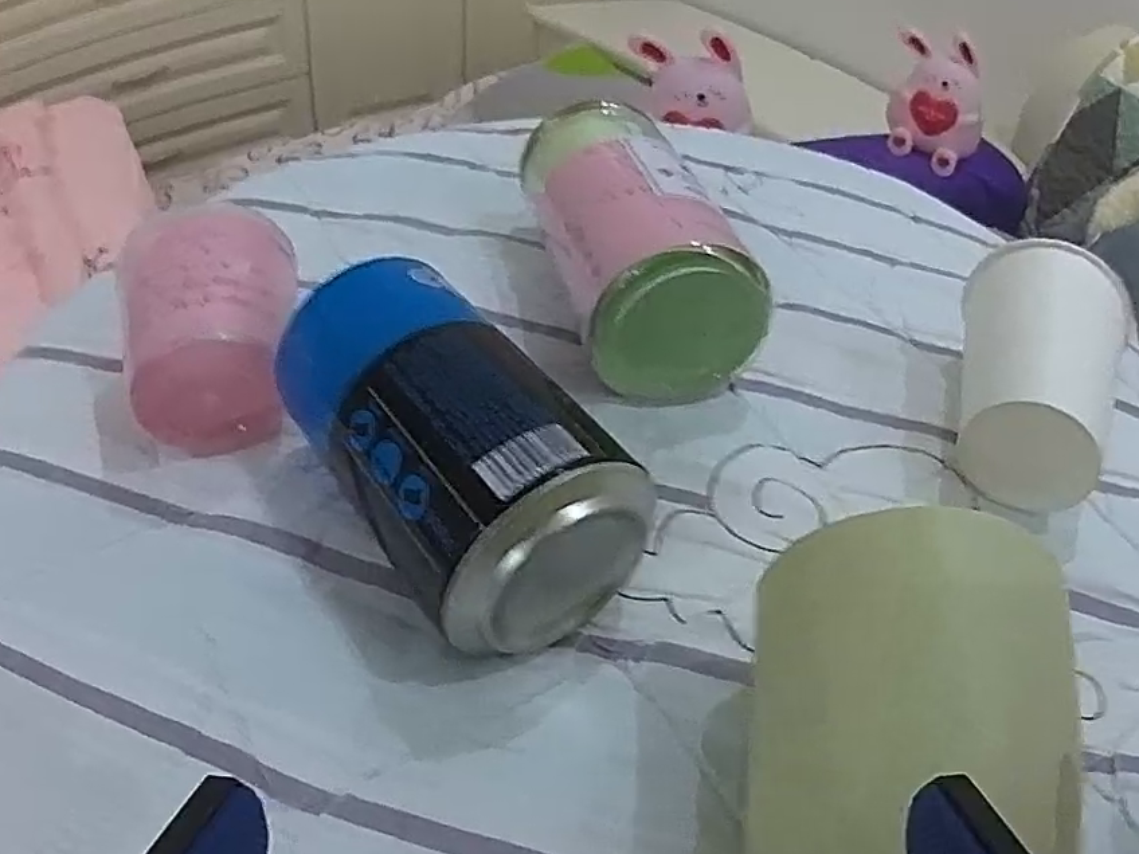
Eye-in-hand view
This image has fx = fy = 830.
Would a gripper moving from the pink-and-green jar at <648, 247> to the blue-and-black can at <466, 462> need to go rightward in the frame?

no

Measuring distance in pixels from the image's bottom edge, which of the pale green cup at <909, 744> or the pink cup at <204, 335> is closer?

the pale green cup

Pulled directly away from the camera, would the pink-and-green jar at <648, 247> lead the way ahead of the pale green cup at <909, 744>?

yes

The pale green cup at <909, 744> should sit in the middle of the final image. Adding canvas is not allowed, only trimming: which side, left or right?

left

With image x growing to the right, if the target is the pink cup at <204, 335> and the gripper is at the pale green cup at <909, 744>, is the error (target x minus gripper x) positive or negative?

negative

